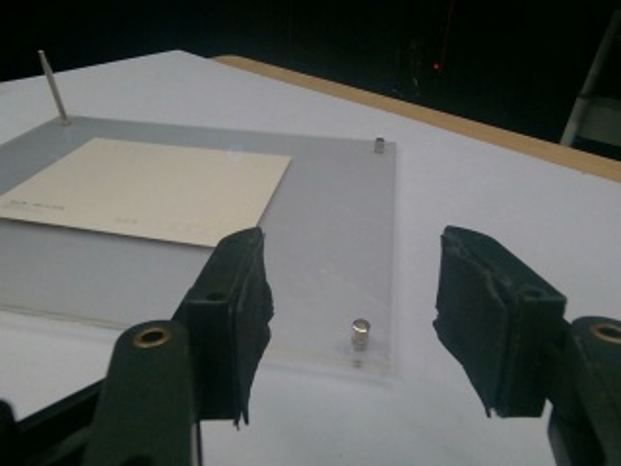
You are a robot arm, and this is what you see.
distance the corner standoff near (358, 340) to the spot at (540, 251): 14.4 cm.
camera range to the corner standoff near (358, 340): 20.1 cm.
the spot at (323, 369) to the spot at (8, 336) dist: 14.8 cm.
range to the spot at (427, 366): 19.2 cm.
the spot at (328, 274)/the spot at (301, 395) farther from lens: The spot at (328, 274).
